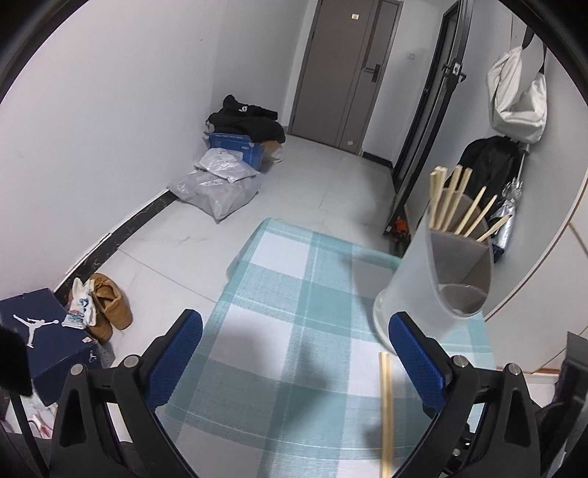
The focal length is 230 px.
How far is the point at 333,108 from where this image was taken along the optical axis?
6.806 feet

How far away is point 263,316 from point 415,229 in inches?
44.76

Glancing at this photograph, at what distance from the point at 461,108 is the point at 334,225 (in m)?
0.94

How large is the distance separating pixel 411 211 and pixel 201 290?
121.9cm

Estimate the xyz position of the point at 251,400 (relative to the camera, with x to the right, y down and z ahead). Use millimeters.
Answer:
(-39, 139, 177)

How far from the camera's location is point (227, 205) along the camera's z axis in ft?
3.29

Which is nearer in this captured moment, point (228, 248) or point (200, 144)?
point (228, 248)

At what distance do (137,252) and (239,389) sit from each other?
2.803 feet

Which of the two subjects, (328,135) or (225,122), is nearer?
(225,122)

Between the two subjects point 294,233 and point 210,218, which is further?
point 210,218

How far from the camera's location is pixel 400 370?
0.739 ft

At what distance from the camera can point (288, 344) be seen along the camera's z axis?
23.1cm

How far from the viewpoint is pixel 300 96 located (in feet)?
6.84

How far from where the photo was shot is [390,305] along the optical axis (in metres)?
0.24

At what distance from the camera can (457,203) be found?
0.609 feet

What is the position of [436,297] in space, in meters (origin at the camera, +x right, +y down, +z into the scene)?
(0.130, 0.042, 0.175)

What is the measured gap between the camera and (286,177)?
59.27 inches

